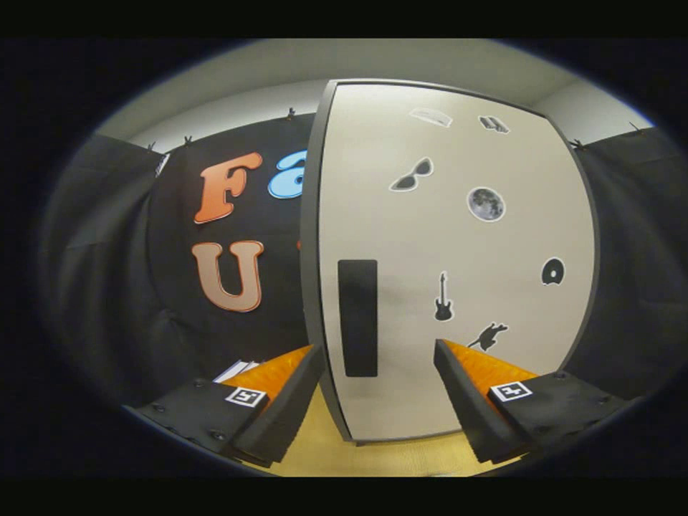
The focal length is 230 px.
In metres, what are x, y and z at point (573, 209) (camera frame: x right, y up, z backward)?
(0.326, 0.089, -0.209)

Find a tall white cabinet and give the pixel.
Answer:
(457, 251)

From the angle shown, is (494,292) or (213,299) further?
(213,299)

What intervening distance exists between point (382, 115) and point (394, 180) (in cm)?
9.9

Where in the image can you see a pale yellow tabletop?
(371, 455)

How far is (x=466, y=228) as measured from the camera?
8.87 inches

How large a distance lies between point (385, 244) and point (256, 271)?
2.107 feet

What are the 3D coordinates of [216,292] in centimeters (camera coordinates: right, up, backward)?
(-49.2, -14.3, -79.3)

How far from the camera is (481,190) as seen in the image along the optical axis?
220 mm

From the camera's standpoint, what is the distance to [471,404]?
0.229ft

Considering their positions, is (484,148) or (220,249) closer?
(484,148)

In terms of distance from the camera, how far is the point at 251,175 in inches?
30.82

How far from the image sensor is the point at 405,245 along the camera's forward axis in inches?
9.18

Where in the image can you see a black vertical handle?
(357,317)

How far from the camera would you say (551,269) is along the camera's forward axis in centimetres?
22.0

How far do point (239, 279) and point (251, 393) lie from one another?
778 mm

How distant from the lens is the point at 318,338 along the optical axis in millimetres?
258

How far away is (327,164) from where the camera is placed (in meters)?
0.23

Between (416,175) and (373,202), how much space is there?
5.7 cm
